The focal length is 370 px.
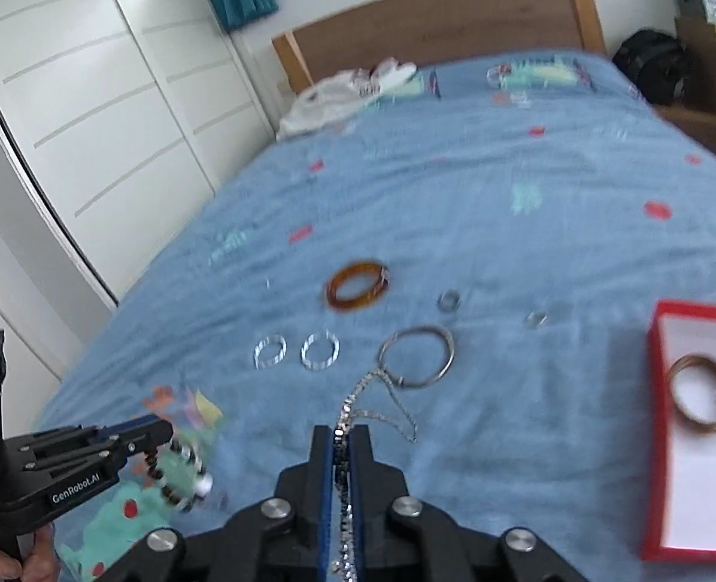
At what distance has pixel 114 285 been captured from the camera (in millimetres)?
1071

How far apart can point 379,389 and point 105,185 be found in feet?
4.094

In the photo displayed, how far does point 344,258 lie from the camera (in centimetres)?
49.2

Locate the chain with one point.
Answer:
(345,511)

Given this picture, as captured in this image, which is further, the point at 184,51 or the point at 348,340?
the point at 184,51

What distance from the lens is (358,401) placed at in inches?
12.15

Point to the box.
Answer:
[663,445]

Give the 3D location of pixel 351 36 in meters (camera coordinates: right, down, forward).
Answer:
(-0.012, -1.248, 1.478)

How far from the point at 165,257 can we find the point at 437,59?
4.702ft

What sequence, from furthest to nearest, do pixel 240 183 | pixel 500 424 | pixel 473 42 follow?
pixel 473 42 → pixel 240 183 → pixel 500 424

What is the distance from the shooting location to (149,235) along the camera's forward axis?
1.221 meters

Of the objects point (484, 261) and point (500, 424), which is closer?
point (500, 424)

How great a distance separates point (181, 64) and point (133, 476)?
5.687 feet

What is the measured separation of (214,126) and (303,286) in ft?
4.893

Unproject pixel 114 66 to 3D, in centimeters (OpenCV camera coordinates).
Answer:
(-91.8, -92.6, 100.6)

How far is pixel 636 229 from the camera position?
1.174ft

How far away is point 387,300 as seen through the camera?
0.395 m

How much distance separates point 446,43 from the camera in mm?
1370

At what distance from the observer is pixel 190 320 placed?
0.511 metres
